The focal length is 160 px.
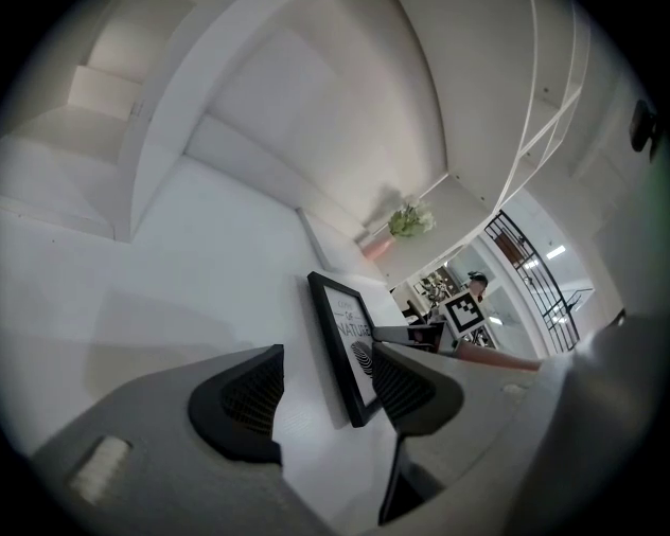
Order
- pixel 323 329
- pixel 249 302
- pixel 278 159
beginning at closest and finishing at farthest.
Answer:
1. pixel 249 302
2. pixel 323 329
3. pixel 278 159

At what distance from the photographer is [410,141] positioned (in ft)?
1.219

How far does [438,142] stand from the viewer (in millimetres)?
398

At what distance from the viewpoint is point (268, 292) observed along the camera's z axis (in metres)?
0.178

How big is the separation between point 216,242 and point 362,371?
241 mm

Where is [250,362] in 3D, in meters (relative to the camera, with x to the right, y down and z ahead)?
(-0.040, 0.046, 0.064)

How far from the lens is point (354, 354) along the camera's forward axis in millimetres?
202

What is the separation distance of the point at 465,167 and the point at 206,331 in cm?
74.0

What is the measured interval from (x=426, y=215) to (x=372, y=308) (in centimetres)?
34.5

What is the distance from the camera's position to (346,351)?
7.67 inches

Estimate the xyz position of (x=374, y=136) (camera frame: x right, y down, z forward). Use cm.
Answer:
(10.1, -33.2, 33.0)

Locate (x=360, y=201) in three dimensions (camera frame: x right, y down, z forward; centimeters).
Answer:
(8.7, -22.1, 50.7)

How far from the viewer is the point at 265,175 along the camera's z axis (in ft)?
0.965

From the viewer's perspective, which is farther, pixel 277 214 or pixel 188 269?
pixel 277 214

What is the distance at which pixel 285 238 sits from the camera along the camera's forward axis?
0.279 metres

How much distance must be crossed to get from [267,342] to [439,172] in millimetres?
769

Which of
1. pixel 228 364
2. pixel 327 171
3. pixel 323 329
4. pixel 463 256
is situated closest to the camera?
pixel 228 364

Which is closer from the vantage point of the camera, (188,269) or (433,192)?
(188,269)

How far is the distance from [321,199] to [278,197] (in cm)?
11.9

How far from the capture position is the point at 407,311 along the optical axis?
1.229 metres

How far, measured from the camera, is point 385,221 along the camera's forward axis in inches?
26.04

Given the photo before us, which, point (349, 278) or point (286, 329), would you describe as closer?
point (286, 329)

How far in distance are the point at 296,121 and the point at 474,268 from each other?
207.48 inches
